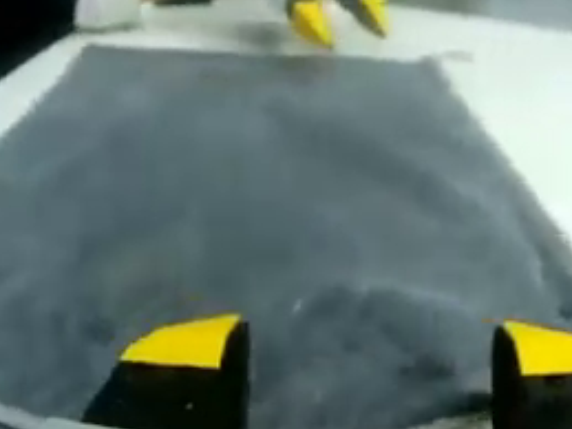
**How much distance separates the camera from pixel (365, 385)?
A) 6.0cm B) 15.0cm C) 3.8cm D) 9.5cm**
B

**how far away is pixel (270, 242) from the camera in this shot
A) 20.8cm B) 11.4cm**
A

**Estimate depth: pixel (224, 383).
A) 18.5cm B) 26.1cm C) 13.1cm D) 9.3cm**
D

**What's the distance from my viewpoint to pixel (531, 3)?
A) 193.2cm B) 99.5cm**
A

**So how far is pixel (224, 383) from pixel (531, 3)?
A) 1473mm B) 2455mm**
B

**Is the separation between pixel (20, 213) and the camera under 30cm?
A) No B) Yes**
B

